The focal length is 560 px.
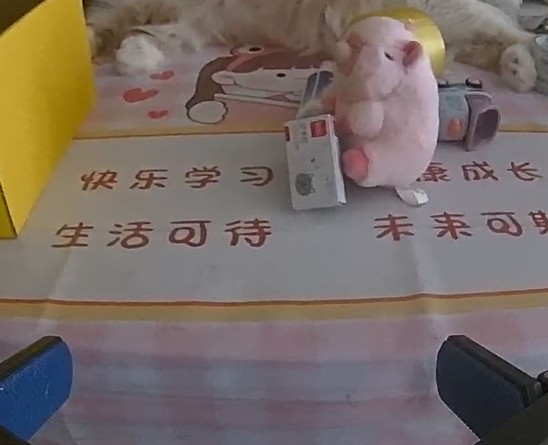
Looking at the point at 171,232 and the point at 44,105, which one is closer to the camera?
the point at 171,232

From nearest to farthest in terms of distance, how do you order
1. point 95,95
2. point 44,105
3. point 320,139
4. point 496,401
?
point 496,401
point 320,139
point 44,105
point 95,95

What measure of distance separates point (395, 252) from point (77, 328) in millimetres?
180

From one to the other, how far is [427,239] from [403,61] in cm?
10.7

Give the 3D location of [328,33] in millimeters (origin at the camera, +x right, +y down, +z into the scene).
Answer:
(58, -197, 570)

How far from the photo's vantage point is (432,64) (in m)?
0.413

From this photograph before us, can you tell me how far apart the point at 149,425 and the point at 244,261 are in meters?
0.105

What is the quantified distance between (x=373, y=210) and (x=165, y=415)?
0.578 feet

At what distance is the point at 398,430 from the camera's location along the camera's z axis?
27.9 centimetres

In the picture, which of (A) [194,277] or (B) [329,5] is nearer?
(A) [194,277]

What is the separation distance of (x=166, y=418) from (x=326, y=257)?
4.92 inches

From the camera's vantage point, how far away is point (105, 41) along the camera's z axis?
589mm

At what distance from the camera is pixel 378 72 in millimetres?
322

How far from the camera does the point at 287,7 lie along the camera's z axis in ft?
1.858

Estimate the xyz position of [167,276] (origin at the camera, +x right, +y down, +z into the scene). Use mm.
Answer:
(-58, 30, 307)

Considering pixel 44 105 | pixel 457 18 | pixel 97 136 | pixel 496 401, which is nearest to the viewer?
pixel 496 401

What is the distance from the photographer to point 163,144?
1.398 ft

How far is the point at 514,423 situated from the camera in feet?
0.242

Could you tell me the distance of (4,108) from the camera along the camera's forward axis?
312 millimetres

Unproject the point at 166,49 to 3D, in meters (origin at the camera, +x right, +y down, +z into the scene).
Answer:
(-0.113, -0.183, 0.577)

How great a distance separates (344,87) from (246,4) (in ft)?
0.917

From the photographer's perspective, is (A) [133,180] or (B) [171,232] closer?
(B) [171,232]

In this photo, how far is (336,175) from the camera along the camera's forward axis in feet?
1.102
